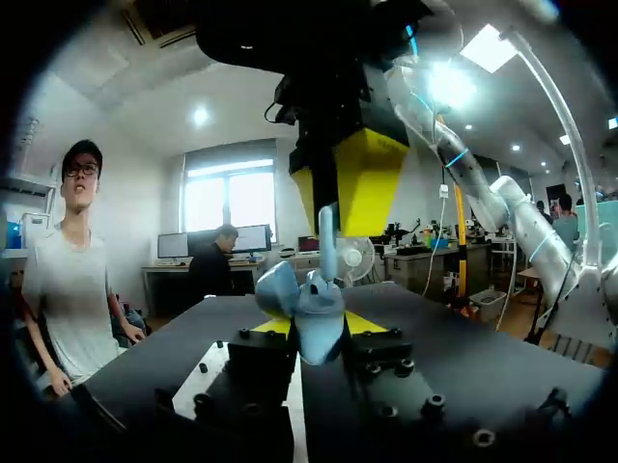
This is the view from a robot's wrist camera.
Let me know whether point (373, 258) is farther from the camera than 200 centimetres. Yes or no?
no
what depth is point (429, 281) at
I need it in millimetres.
1527
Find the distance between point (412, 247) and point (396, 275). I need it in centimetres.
31.4
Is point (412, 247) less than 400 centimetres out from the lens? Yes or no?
yes
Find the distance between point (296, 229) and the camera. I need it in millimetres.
2801
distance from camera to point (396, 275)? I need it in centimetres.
166.9
